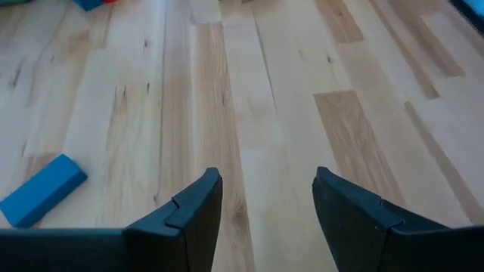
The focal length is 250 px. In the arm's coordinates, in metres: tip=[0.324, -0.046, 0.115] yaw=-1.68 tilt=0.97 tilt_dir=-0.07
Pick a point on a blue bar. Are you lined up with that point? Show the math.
Blue bar: pixel (41, 190)
Going straight down, the gripper lands at: (264, 238)
Error right in the image ~ -0.189 m
Error up in the image ~ 0.036 m
Image right, in the arm's axes = (cos(yaw), sin(yaw)) = (cos(-1.68), sin(-1.68)) = (-0.109, -0.994)
Image up, in the arm's axes = (-sin(yaw), cos(yaw)) = (0.994, -0.109)
Move = error right * image right + error up * image up = -0.189 * (-0.109, -0.994) + 0.036 * (0.994, -0.109) = (0.056, 0.184) m
Target = tip + move = (0.324, -0.046) + (0.056, 0.184) = (0.380, 0.138) m
Length of the move = sqrt(0.056**2 + 0.184**2) = 0.192 m
Lined up (within 0.02 m)? 0.192 >= 0.02, so no
